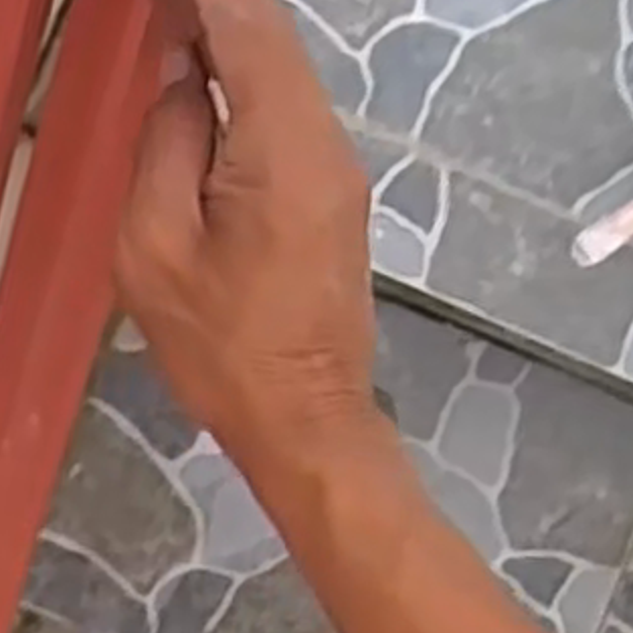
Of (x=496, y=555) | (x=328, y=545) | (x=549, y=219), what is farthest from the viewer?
(x=496, y=555)

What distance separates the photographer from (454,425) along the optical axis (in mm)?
968

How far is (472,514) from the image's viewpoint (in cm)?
96.7

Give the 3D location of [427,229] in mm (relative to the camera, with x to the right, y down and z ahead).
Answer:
(65, -51, 821)

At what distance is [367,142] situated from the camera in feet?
2.700

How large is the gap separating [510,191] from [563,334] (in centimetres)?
9.0

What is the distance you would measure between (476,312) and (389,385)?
0.163m

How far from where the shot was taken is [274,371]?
38.6 centimetres

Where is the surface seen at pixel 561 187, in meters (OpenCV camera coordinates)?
(0.144, -0.076, 0.816)

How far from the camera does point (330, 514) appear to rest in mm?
381

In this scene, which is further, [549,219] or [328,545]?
[549,219]

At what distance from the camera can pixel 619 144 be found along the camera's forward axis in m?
0.815

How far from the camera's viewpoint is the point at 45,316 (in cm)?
63.3

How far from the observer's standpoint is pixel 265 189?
1.246 feet

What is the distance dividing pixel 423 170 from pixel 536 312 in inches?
4.19

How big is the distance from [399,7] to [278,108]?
18.11 inches

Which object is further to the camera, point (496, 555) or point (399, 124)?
point (496, 555)

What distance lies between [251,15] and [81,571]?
646 millimetres

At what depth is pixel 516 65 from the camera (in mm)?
821

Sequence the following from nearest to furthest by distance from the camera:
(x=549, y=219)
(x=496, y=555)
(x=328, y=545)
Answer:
(x=328, y=545) → (x=549, y=219) → (x=496, y=555)

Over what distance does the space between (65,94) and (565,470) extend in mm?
503

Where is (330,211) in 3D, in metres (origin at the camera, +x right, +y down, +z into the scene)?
(0.004, -0.029, 0.388)

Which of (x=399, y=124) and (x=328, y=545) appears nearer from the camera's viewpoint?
(x=328, y=545)
